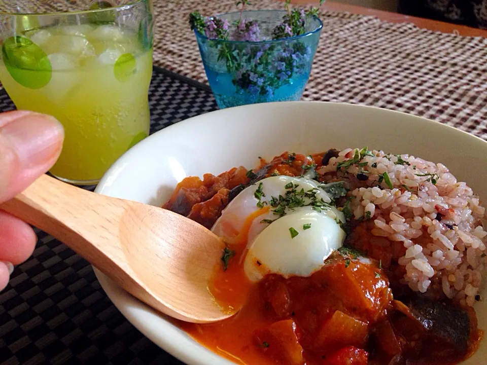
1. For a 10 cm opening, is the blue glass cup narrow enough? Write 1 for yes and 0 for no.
1
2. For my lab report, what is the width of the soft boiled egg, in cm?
5.6
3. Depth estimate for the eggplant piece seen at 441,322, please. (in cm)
27.2
